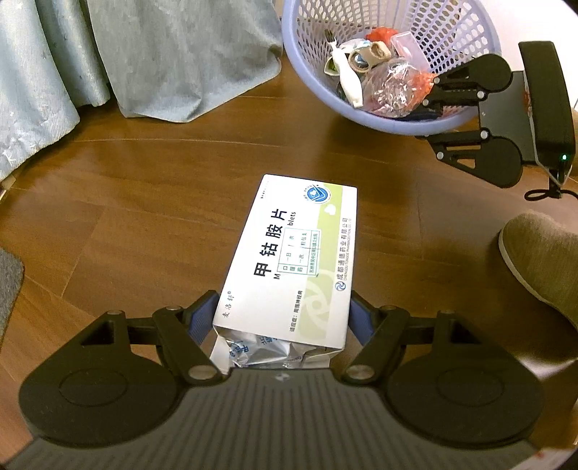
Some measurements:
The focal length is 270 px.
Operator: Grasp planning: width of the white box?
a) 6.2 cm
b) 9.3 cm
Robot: a)
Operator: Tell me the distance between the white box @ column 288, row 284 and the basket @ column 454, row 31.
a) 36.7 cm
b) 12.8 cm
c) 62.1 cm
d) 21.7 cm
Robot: a)
